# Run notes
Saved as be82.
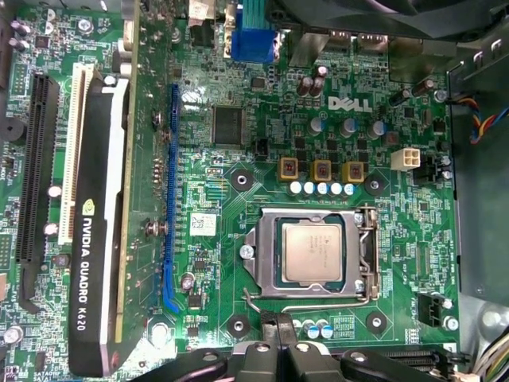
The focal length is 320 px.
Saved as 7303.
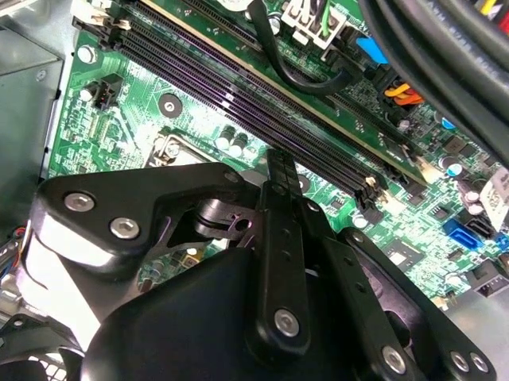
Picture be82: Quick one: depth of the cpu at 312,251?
I'd estimate 164 mm.
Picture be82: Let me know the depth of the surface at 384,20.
Roughly 130 mm.
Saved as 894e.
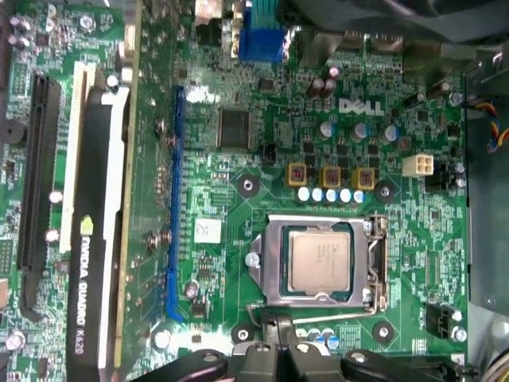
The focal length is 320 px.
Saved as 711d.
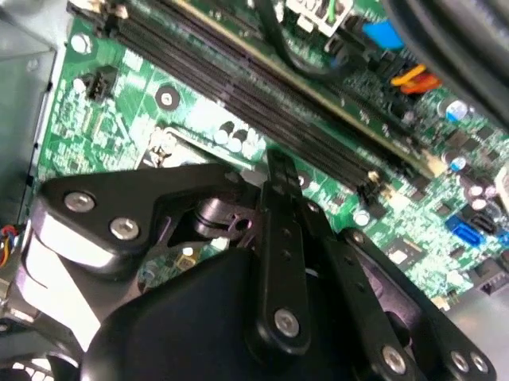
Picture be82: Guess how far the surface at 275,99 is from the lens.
Approximately 176 mm.
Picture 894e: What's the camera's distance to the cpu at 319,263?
Around 160 mm.
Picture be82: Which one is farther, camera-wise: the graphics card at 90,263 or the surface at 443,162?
That's the surface at 443,162.
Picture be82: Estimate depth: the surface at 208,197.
The camera is 166 mm from the surface at 208,197.
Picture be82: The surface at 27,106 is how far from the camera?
It's about 157 mm away.
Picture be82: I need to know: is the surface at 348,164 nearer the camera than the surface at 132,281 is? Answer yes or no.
No
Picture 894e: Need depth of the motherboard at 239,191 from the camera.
163 mm, roughly.
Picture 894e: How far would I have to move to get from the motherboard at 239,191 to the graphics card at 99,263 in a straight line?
Straight line: 87 mm.
